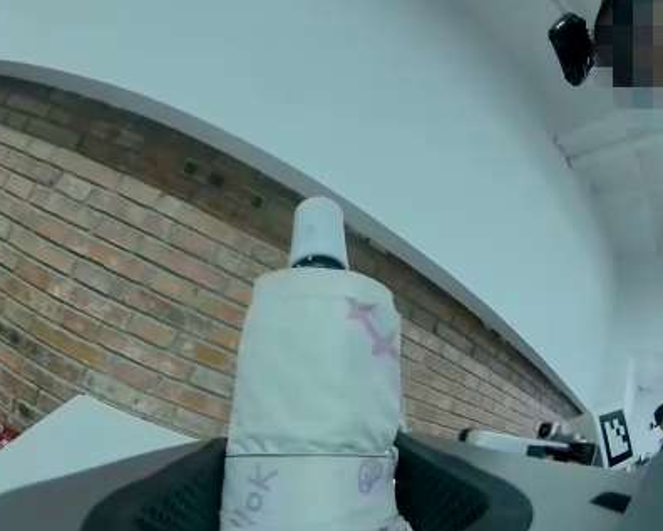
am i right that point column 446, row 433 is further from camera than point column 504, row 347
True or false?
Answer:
false
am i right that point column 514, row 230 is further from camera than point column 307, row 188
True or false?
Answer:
true
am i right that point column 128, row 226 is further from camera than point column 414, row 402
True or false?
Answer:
false
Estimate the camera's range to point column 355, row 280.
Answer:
8.8 cm
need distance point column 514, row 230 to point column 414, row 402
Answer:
72.3 cm
